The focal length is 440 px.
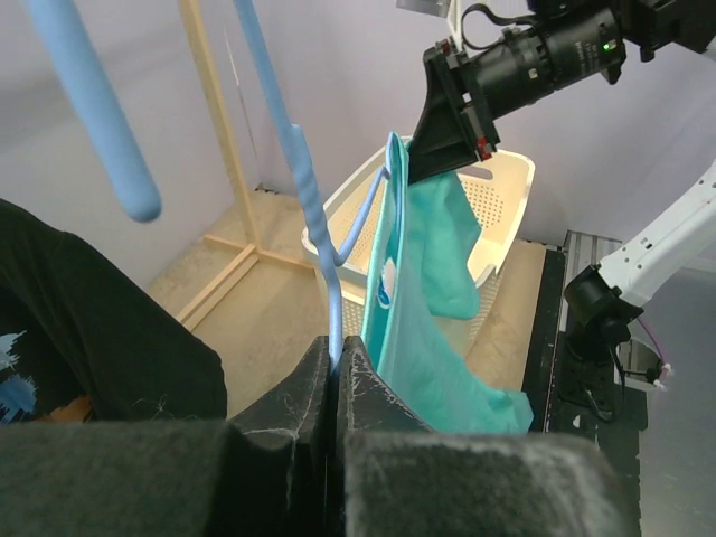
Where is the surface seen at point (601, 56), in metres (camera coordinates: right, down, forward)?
(0.184, -0.167, 0.332)

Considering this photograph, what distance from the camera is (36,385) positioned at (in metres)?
0.46

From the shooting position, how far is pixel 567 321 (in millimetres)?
711

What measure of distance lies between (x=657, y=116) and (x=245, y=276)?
758 millimetres

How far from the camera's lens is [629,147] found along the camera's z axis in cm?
72.8

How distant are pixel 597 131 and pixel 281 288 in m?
0.62

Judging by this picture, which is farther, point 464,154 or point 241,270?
point 241,270

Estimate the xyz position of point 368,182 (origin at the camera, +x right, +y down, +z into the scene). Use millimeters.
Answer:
(9, -155, 756)

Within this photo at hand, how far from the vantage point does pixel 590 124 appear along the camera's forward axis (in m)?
0.73

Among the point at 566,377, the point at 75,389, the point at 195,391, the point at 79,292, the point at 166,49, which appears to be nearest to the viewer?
the point at 79,292

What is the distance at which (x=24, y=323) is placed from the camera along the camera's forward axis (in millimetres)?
420

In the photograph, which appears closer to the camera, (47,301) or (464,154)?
(47,301)

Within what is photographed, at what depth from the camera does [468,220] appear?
0.47 m

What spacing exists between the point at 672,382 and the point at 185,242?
2.965ft

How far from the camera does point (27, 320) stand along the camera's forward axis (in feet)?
1.37

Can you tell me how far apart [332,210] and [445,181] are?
27.5cm

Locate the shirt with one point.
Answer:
(431, 336)

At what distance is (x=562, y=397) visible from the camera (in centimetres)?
60.9
